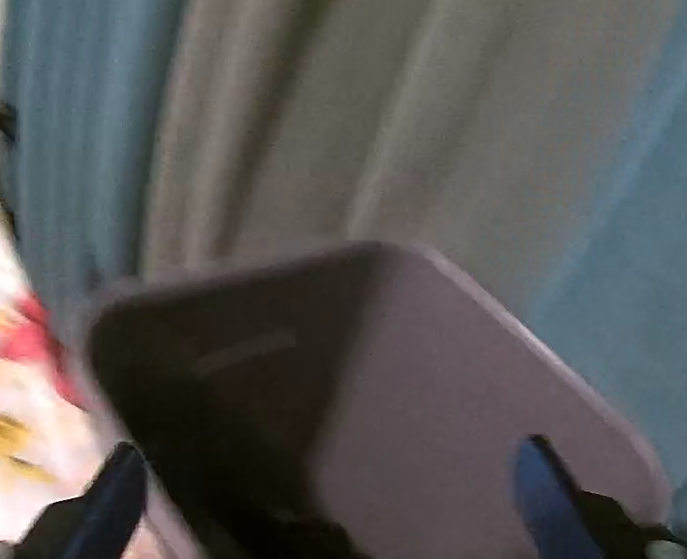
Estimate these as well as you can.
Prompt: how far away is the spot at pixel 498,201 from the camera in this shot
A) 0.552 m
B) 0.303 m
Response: B) 0.303 m

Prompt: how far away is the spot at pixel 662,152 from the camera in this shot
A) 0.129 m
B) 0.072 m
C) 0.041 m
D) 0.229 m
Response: D) 0.229 m

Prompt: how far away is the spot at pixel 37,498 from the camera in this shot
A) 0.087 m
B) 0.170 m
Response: B) 0.170 m

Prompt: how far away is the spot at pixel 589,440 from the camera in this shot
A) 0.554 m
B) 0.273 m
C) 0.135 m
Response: B) 0.273 m

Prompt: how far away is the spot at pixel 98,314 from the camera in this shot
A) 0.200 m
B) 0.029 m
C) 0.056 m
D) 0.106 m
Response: A) 0.200 m

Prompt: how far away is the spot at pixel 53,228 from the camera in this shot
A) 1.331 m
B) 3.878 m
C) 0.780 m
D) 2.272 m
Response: C) 0.780 m

